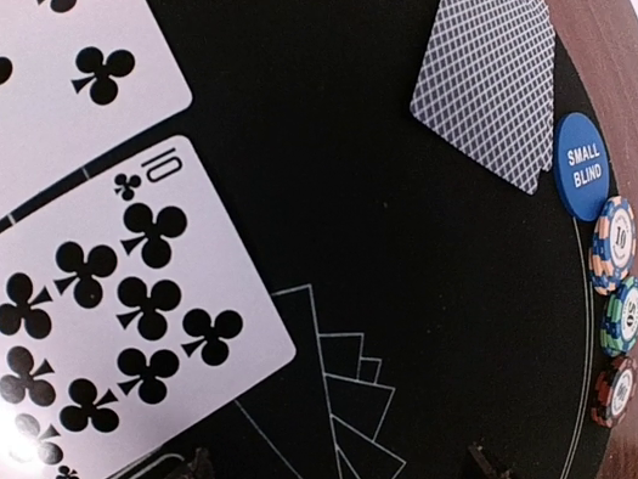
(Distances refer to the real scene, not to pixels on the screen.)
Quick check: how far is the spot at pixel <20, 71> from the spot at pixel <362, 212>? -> Approximately 0.094 metres
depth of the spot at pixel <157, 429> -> Approximately 0.086 metres
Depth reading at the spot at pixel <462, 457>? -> Approximately 0.129 metres
